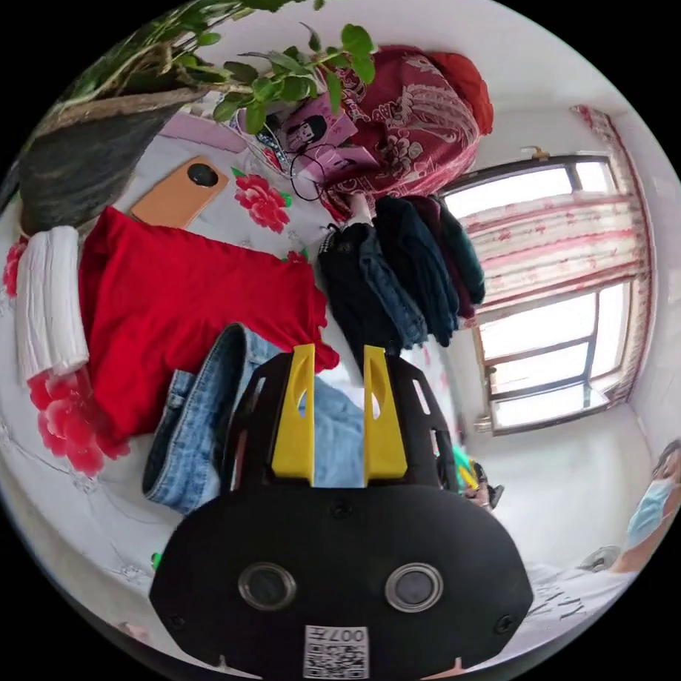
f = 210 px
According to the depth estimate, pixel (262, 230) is 34.1cm from the camera.
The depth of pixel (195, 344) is 19.6cm.
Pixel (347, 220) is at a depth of 64.8cm.
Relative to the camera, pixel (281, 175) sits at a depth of 42.3cm.
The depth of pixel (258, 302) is 28.5cm.
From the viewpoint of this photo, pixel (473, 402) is 207.8cm away.
